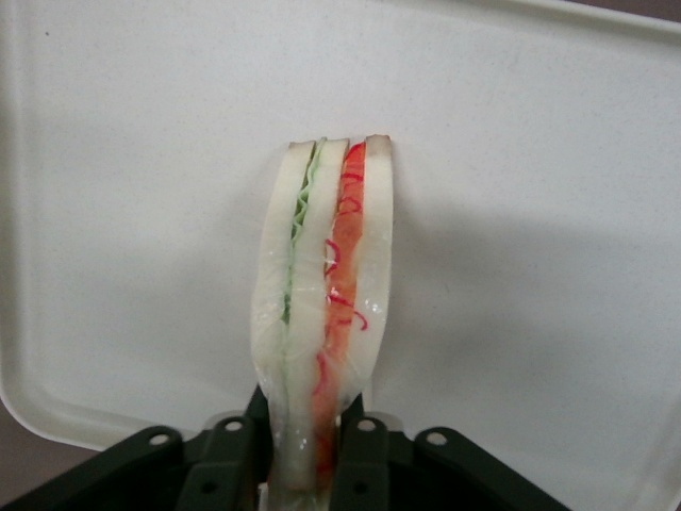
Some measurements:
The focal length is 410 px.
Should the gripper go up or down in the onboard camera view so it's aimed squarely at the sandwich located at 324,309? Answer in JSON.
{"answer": "up"}
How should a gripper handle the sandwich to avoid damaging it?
It should squeeze gently, since the soft bread and filling can easily be crushed.
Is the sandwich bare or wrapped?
It is wrapped in clear plastic film.
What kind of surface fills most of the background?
It is a plain, off-white tray with rounded corners and a raised rim.
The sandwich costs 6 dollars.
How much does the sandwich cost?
6 dollars
